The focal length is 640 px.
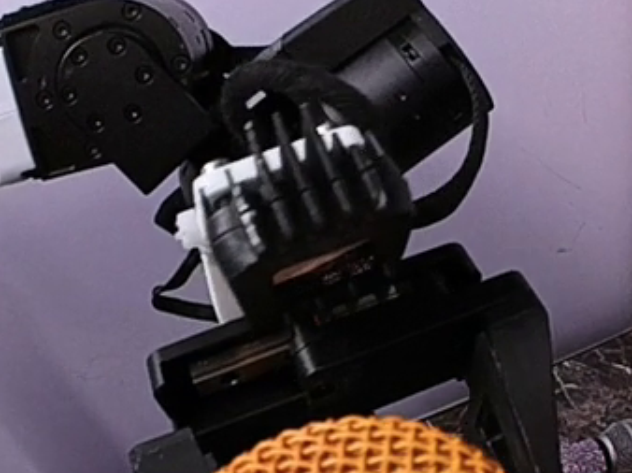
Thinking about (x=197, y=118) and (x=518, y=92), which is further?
(x=518, y=92)

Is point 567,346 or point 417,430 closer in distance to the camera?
point 417,430

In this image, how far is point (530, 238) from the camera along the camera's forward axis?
686 mm

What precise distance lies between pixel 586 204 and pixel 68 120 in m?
0.627

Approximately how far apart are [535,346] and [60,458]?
22.03 inches

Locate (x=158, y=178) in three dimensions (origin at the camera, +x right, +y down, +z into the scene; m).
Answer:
(-0.054, -0.020, 0.216)

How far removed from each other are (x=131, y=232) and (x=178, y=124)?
13.69 inches

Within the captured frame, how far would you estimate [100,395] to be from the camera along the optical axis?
0.578 m

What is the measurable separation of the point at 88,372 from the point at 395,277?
46.6 cm

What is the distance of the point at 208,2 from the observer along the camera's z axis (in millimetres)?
500

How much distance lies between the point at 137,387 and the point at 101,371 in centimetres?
3.9

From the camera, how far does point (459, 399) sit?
2.252 ft

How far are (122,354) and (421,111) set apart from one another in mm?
439

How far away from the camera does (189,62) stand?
0.681 feet

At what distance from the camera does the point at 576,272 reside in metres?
0.725

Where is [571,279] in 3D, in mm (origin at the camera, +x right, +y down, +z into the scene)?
(306, 47, 727)

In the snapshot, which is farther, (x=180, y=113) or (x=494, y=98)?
(x=494, y=98)

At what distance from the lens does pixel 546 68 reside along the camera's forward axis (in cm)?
61.9

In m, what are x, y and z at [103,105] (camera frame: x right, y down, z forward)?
(-0.071, -0.045, 0.205)

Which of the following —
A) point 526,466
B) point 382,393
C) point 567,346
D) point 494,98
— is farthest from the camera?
point 567,346

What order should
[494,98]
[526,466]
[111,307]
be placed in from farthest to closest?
[494,98] → [111,307] → [526,466]

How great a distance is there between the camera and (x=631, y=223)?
0.727 m

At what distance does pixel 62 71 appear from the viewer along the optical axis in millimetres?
200
